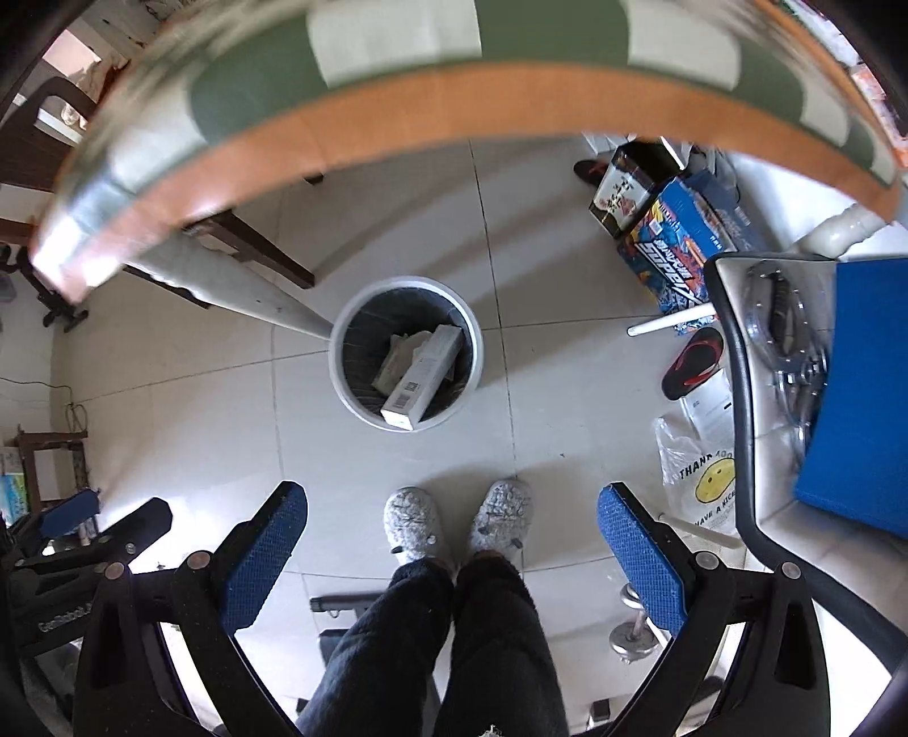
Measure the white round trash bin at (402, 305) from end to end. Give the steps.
Physical size ≈ 25.2 cm
Endpoints: (347, 406), (464, 301)
Apparent size = √((464 - 347)² + (406 - 301)²) = 157 px
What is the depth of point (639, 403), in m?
0.771
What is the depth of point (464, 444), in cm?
80.2
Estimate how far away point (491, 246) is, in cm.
82.8
